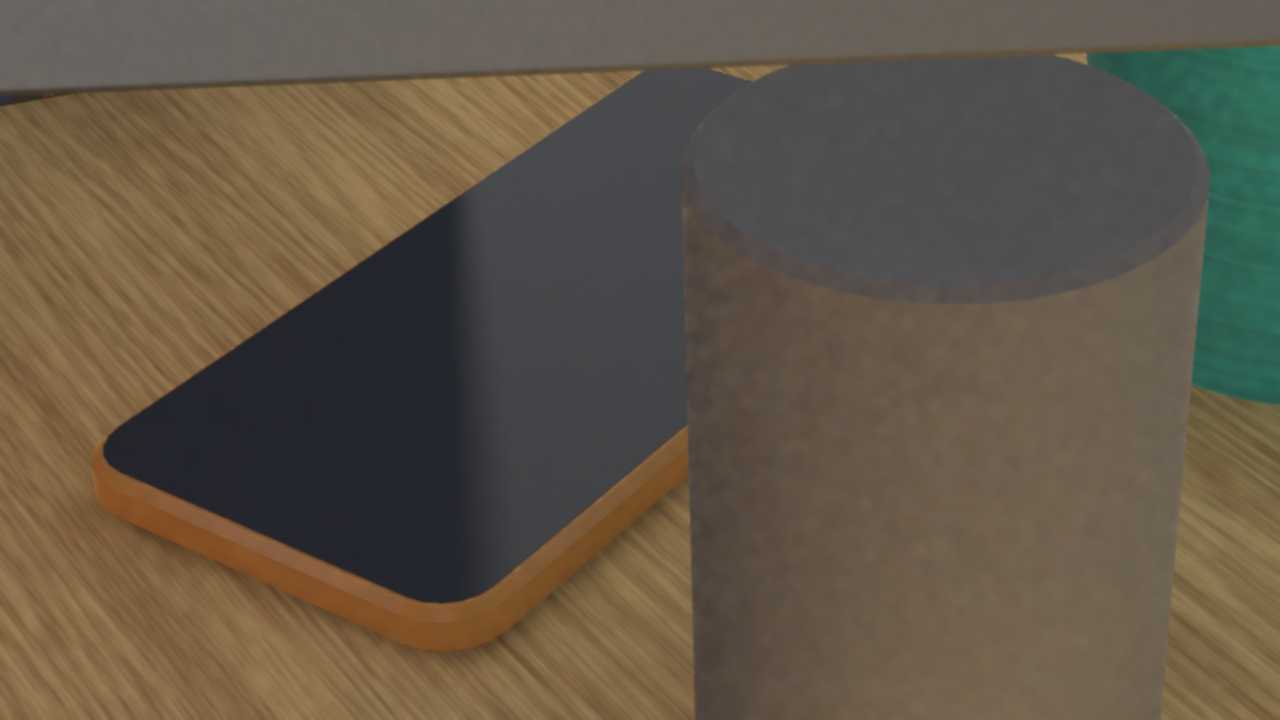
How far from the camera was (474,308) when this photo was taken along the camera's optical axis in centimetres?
44.3

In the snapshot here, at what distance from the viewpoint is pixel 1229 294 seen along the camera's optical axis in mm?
419

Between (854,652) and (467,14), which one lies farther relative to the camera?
(854,652)

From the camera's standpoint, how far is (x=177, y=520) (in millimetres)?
402

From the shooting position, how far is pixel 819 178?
1.033 ft

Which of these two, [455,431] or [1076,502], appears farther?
[455,431]

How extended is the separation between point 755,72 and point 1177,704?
0.189 m

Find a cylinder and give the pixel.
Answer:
(938, 390)

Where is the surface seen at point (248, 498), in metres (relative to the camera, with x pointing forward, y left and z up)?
(0.402, 0.056, -0.020)

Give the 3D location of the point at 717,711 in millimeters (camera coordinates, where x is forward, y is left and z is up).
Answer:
(347, -10, -43)

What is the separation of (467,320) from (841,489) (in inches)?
5.47

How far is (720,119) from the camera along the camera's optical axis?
327mm

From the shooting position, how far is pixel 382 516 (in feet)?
1.303

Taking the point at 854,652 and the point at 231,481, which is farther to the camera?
the point at 231,481

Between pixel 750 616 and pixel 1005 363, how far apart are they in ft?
0.166

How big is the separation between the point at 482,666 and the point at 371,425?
1.98 inches

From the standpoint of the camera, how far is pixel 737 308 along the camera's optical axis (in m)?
0.309

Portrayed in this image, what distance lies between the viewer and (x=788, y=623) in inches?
12.84
